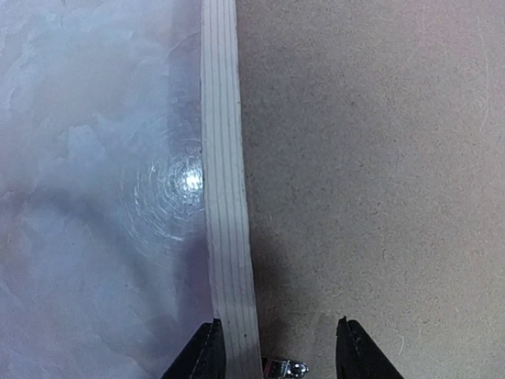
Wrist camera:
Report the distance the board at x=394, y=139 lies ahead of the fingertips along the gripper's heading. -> 7 centimeters.
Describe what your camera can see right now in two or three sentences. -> A pale, ribbed strip runs from top to bottom, with a glossy, cloudy-patterned surface reflecting a bright light on its left and a plain brownish-grey surface on its right. Two dark gripper fingers reach in from the bottom edge. Between them, near the foot of the strip, is a small shiny metallic object.
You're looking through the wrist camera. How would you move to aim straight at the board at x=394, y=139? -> Right 5 centimeters; up 4 centimeters.
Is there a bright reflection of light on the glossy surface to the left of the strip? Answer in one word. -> Yes
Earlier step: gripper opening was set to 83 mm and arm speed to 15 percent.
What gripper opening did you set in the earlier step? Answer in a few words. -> 83 mm
